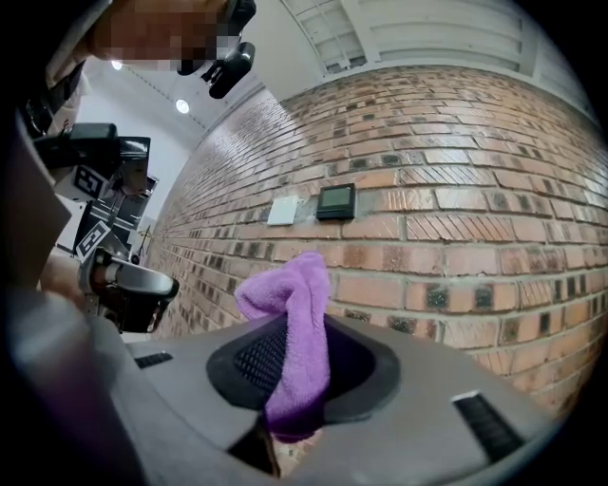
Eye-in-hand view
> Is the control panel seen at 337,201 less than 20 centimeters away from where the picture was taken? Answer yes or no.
No.
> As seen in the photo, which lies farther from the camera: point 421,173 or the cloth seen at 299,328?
point 421,173
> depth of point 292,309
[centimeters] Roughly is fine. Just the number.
10
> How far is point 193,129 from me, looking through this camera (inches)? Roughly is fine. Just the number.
120
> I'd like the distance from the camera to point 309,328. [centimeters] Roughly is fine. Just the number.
9
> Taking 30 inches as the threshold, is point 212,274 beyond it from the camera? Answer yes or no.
No.
